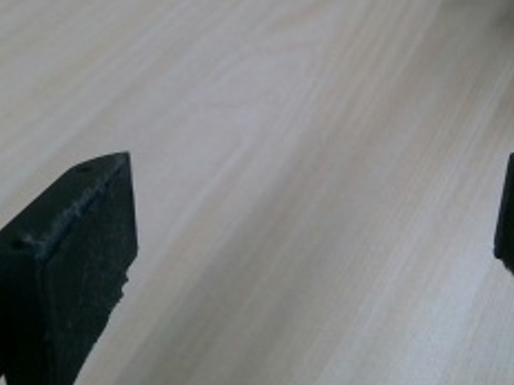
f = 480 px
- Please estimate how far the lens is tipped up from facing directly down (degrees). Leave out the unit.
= 23
